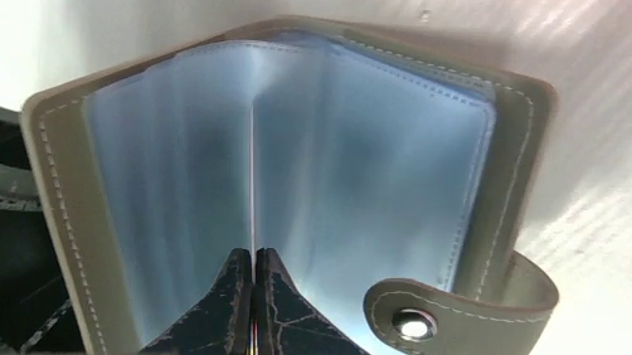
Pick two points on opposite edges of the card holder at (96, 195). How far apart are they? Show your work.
True span ≈ 11.6 cm
Edge pixels: (40, 188), (526, 188)
Span in pixels = 526 − 40 = 486 px
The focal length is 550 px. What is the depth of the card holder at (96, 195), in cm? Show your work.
Distance = focal length × true span / span in pixels = 550 × 11.6 / 486 = 13.1 cm
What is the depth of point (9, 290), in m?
0.136
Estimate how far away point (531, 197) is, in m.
0.145
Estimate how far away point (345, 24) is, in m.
0.148
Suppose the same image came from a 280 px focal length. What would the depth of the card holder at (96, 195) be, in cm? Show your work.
Distance = focal length × true span / span in pixels = 280 × 11.6 / 486 = 6.7 cm
